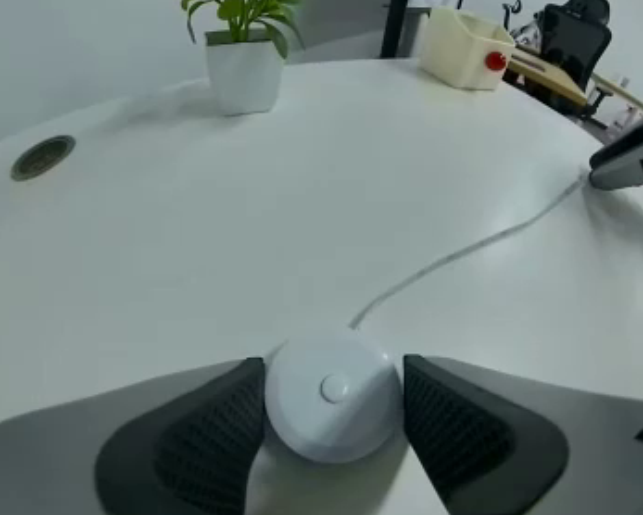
**Can you see the round tape measure case?**
yes

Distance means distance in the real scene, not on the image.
**distance from pixel [86, 262] to pixel [125, 191]? Tell me briefly.**
As the crow flies, pixel [86, 262] to pixel [125, 191] is 6.0 centimetres.

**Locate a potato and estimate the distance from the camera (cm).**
I can't answer that: there isn't a potato in the photo.

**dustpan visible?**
no

